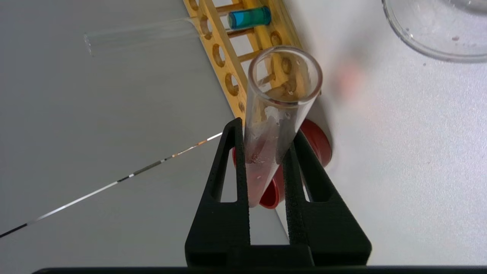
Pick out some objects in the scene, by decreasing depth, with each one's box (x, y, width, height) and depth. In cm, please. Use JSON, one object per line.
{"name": "blue liquid vial", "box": [228, 6, 43, 24], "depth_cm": 24.5}
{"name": "wooden test tube rack", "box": [184, 0, 118, 123], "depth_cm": 22.4}
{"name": "clear glass dish", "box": [382, 0, 105, 63], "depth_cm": 13.8}

